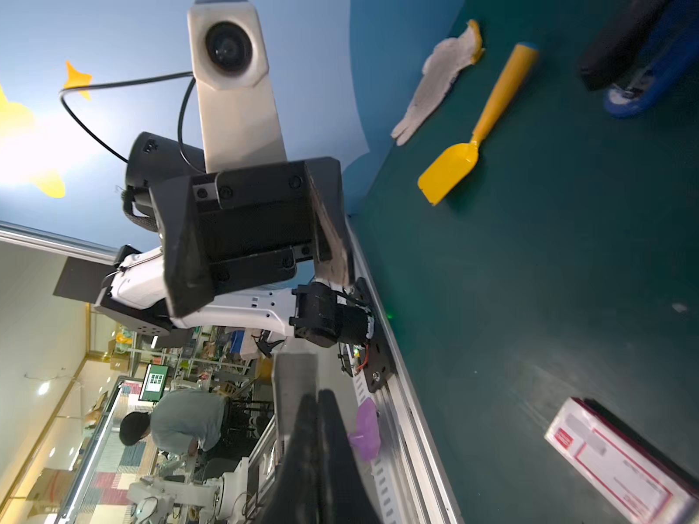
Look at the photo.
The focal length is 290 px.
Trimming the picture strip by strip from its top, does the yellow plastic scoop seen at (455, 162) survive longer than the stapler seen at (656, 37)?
yes
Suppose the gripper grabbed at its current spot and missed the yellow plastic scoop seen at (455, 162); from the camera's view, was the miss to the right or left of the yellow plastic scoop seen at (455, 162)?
left
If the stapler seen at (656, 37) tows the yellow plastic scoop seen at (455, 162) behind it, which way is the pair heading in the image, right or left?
right
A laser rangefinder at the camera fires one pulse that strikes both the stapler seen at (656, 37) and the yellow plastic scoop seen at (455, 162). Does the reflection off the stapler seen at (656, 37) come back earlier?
yes
